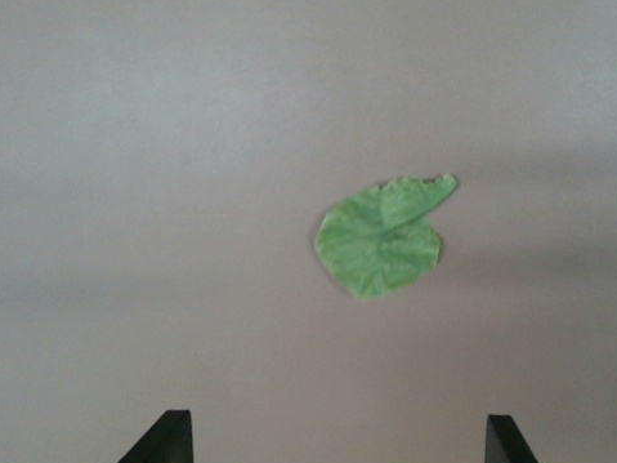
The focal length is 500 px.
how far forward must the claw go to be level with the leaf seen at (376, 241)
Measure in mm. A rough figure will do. around 326 mm
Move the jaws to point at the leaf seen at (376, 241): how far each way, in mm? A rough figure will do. right: 15 mm, up: 42 mm
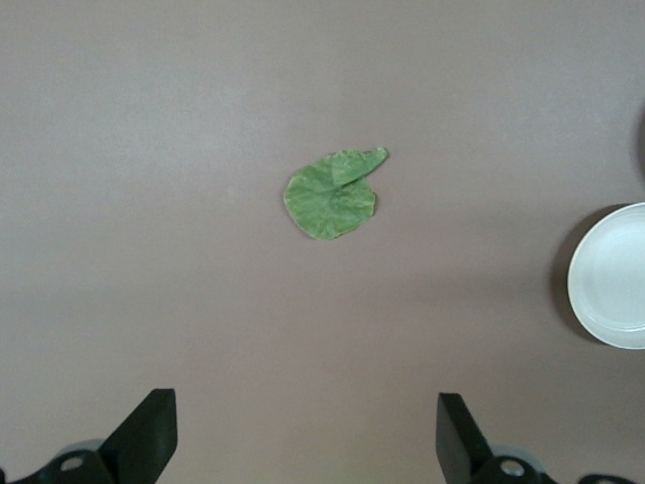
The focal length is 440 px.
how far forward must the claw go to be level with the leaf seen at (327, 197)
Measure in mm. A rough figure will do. around 432 mm
